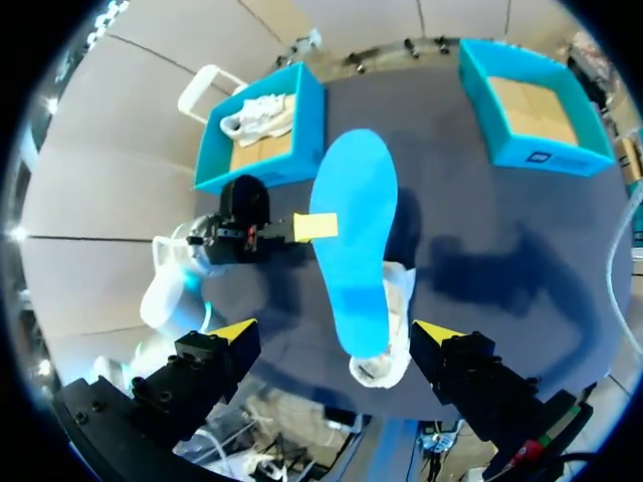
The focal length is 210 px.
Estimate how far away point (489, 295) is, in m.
0.36
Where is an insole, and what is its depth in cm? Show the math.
Position in the image: (356, 181)
Opposite edges: (313, 240), (385, 245)
Apparent size = sqrt((385 - 313)^2 + (245 - 240)^2) = 72 px
Actual size ≈ 6.9 cm
Depth = focal length * actual size / apparent size = 210 * 6.9 / 72 = 20.1 cm
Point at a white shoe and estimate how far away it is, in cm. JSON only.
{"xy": [264, 115], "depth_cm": 47.7}
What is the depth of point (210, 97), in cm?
122.4
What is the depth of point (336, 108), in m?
0.50
